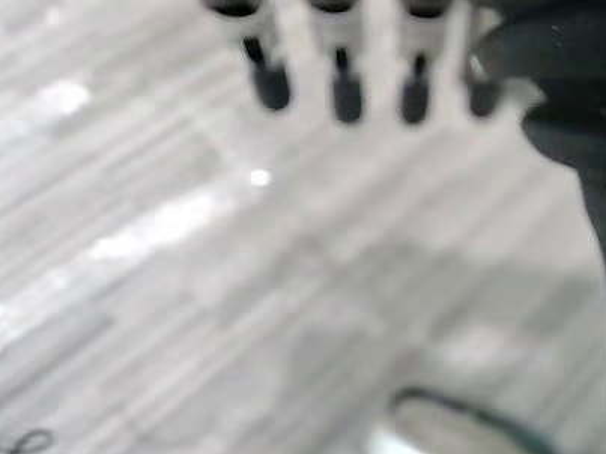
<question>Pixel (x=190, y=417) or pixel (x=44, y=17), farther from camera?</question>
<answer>Pixel (x=44, y=17)</answer>
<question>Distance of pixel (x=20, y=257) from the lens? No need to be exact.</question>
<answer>About 60 centimetres</answer>
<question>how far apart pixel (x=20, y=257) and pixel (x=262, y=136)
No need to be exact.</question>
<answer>About 32 centimetres</answer>
